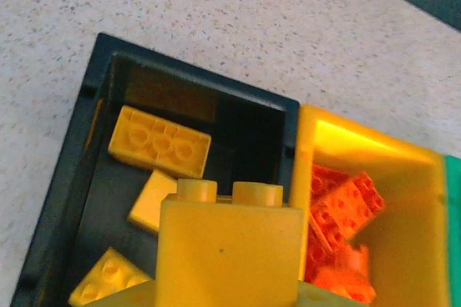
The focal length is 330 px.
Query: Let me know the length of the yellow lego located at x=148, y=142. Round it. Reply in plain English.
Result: The actual length of the yellow lego located at x=148, y=142 is close to 6cm.
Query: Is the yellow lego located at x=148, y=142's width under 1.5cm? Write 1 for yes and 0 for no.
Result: 0
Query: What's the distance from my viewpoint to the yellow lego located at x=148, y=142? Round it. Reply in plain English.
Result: Seen from the camera, the yellow lego located at x=148, y=142 lies at a depth of 22cm.
